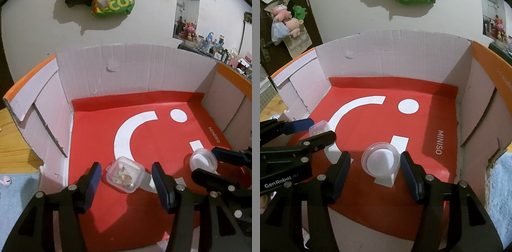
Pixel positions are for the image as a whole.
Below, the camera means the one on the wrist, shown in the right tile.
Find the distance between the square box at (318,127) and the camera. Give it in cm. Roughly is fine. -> Around 16 centimetres.
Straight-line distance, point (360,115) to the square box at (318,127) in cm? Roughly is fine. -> It comes to 7 centimetres.
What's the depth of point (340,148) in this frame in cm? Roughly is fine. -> About 15 centimetres.
